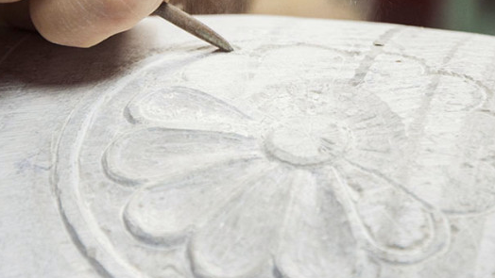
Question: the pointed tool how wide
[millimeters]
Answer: About 5 mm across.

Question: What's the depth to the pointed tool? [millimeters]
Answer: It's roughly 322 mm from the lens.

